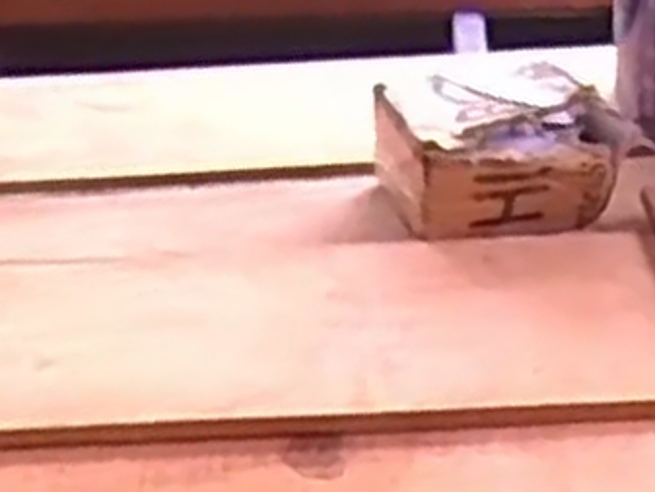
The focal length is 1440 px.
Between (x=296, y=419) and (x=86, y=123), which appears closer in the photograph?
(x=296, y=419)

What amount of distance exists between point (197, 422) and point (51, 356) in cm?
11.6

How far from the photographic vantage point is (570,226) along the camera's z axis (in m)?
1.039

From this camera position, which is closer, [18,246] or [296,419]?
[296,419]

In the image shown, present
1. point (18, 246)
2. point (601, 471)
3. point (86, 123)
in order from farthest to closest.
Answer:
point (86, 123) > point (18, 246) > point (601, 471)

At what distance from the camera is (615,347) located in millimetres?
907

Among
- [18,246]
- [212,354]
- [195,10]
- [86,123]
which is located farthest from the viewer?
[195,10]

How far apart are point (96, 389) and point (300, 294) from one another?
156 mm

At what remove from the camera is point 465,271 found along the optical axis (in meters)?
0.986

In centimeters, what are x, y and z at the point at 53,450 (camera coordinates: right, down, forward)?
(-16.1, 12.0, 86.2)

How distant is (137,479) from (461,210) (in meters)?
0.305

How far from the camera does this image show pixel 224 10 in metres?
1.362

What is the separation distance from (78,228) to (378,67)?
1.004ft

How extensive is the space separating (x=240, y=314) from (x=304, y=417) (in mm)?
118

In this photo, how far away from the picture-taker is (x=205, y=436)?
2.832 feet

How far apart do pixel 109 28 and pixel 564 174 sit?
21.46 inches

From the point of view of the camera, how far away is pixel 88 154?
45.92 inches

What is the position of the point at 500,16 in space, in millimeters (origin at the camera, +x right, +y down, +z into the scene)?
(166, -220, 1369)

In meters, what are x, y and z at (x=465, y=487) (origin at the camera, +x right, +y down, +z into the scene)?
(0.080, 0.140, 0.832)

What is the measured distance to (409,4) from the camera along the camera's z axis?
4.498 feet

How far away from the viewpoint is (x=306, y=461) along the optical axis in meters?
0.851

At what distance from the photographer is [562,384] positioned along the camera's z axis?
34.70 inches
